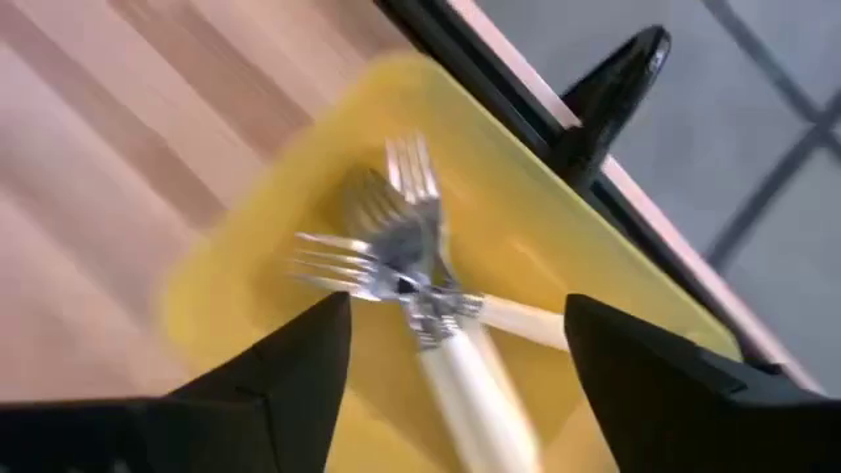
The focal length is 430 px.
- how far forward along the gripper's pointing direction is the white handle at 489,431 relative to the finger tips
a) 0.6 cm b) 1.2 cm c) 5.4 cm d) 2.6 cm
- c
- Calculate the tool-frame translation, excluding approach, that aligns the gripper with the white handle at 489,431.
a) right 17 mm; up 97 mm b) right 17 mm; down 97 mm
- b
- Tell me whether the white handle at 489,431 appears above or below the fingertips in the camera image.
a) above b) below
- b
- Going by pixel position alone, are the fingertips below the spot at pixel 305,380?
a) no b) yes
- a
